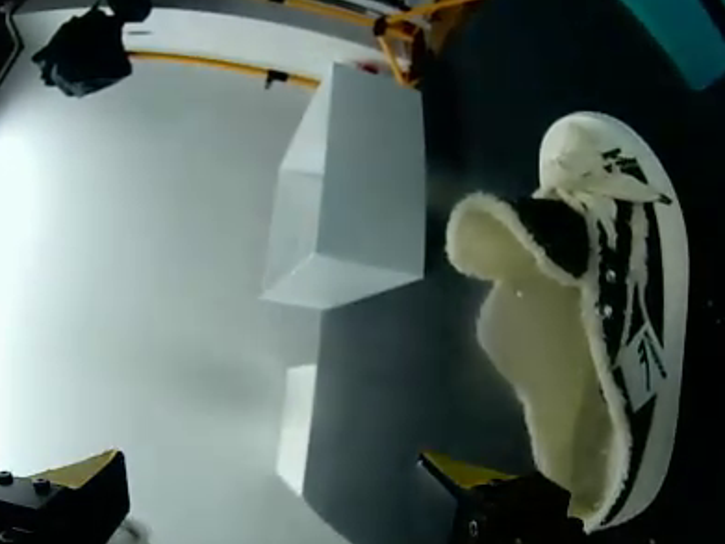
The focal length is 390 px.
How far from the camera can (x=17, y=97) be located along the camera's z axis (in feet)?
4.487

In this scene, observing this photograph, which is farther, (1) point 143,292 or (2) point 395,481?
(1) point 143,292

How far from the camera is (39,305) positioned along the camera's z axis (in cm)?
125.5

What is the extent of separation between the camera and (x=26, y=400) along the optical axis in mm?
1138

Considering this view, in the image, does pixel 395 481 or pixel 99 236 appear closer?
pixel 395 481

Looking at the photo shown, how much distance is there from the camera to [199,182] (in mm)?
1662

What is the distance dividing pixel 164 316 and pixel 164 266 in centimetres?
21.8

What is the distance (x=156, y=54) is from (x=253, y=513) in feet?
6.384

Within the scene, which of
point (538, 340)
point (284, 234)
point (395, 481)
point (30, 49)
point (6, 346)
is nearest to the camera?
point (538, 340)

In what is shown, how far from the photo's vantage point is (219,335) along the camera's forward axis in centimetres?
154.7

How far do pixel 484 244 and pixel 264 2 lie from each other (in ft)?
7.372

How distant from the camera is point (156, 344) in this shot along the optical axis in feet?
4.703

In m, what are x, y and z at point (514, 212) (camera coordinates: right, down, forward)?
(0.067, -0.027, 0.160)

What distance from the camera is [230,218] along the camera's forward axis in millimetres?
1683

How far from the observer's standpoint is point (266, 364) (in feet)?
5.228

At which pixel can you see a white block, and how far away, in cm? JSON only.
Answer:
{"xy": [355, 190], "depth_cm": 46.5}

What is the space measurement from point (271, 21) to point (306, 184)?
59.60 inches

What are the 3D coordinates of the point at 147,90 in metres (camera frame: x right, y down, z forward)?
(-1.045, -0.994, 1.670)

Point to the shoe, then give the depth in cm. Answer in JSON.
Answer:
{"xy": [597, 329], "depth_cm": 14.7}
